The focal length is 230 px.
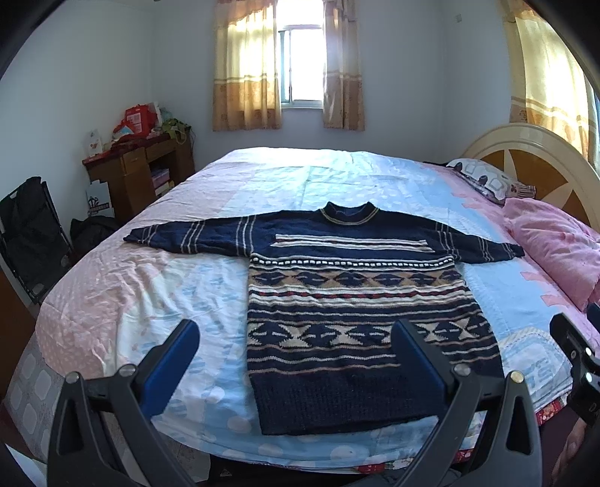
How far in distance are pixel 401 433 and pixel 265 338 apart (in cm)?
23.1

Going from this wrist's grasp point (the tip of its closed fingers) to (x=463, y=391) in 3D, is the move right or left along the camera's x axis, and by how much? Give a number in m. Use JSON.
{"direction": "right", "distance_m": 0.056}

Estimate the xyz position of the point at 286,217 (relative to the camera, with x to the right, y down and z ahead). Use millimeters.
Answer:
(-19, -106, 621)

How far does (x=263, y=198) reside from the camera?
75.9 cm

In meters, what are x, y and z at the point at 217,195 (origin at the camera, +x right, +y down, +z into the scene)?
(-0.275, -0.217, 0.780)

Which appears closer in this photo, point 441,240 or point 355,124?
point 441,240

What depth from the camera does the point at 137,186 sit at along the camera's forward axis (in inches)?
60.65

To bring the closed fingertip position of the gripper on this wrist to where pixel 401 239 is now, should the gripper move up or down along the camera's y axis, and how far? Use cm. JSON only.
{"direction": "up", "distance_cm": 7.6}

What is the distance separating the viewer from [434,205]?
2.449 feet

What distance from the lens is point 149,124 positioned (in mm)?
1796

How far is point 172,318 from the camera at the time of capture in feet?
1.13

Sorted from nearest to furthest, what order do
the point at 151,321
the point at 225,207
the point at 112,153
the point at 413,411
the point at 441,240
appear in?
the point at 413,411
the point at 151,321
the point at 441,240
the point at 225,207
the point at 112,153

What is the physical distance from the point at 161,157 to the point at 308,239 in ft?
7.45

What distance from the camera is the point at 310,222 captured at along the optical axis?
607 mm

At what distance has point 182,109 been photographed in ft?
6.59

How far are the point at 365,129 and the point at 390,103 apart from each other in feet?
1.33

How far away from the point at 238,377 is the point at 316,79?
2.49m

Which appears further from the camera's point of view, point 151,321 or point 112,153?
point 112,153

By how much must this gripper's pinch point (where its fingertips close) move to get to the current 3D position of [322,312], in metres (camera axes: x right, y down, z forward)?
(0.048, 0.057, 0.231)

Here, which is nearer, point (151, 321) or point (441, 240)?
point (151, 321)

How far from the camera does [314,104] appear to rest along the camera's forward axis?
76.60 inches

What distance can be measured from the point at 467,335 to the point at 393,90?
238.1 centimetres

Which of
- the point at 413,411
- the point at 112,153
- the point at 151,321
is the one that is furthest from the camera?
the point at 112,153

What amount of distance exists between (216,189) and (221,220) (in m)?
0.27

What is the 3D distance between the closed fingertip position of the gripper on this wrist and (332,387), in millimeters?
186

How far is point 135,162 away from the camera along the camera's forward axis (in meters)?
1.45

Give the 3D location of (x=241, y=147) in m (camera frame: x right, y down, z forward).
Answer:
(-0.560, -1.173, 2.235)
